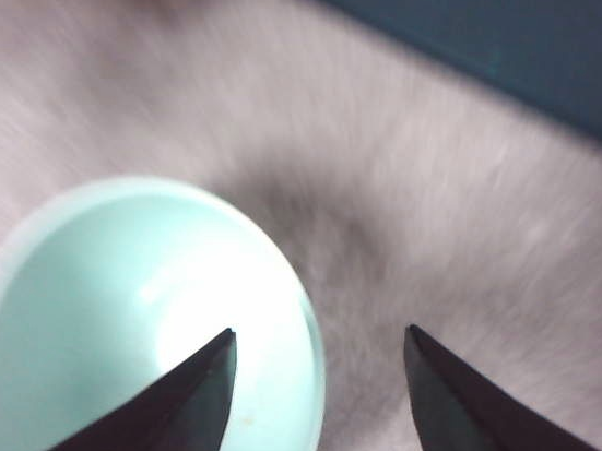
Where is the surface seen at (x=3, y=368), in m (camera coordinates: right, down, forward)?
(-0.105, 0.051, 0.178)

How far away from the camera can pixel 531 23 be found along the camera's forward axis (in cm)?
18.4

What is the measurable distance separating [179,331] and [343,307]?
7.1cm

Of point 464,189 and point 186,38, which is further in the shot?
point 186,38

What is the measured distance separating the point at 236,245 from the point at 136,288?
4.6cm

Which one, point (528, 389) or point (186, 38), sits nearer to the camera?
point (528, 389)

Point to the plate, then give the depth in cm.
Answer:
(506, 42), 18.5 cm

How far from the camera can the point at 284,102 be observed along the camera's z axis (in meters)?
0.211

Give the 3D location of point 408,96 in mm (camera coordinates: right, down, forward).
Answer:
(43, -52, 197)

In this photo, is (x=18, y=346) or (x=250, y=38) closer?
(x=18, y=346)

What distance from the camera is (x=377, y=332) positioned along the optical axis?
18.9cm

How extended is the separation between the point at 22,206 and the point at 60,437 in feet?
0.364

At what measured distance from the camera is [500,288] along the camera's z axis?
180 millimetres

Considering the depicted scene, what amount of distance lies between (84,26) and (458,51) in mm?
175

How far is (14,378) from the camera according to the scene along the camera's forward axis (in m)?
0.181

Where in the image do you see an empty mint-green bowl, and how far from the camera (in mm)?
(124, 335), 211 mm

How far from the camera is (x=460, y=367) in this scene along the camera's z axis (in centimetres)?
9.6

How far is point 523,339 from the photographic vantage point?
6.92 inches

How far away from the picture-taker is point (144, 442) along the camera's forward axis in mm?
75
